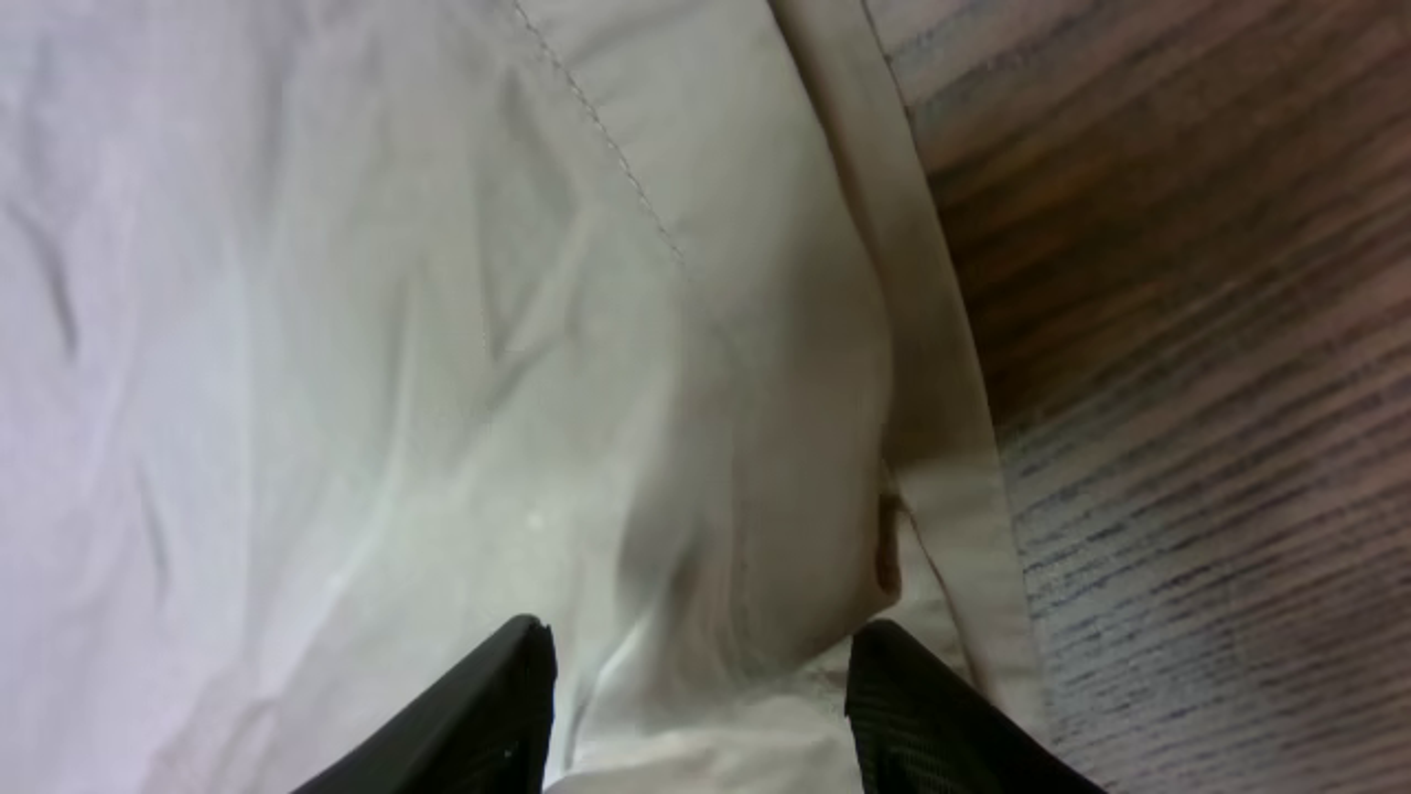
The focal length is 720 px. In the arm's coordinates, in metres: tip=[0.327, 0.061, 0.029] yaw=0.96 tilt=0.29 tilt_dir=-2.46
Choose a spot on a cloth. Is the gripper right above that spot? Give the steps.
Cloth: pixel (448, 296)
Going straight down, the gripper lands at: (757, 522)
Error right in the image ≈ -0.061 m
Error up in the image ≈ 0.037 m
Image right, in the arm's axes = (cos(yaw), sin(yaw)) = (cos(0.96), sin(0.96)) = (0.574, 0.819)
Image up, in the arm's axes = (-sin(yaw), cos(yaw)) = (-0.819, 0.574)
Move = error right * image right + error up * image up = -0.061 * (0.574, 0.819) + 0.037 * (-0.819, 0.574) = (-0.065, -0.029) m
New position = tip + move = (0.327, 0.061) + (-0.065, -0.029) = (0.262, 0.032) m
Distance to move = sqrt((-0.065)^2 + (-0.029)^2) = 0.071 m
Lined up (within 0.02 m)? 0.071 >= 0.02, so no
